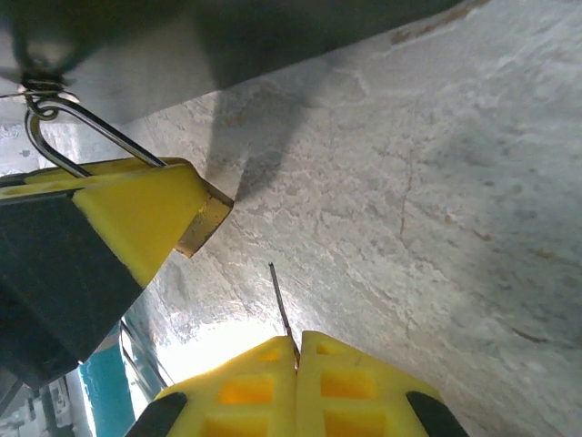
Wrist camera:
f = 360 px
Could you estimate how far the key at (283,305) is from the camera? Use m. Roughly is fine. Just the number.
0.13
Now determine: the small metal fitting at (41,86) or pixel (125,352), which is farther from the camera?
pixel (125,352)
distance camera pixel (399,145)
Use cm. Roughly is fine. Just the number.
8
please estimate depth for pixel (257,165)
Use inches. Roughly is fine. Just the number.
5
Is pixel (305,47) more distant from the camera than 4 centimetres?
Yes.
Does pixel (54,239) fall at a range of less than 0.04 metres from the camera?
No.
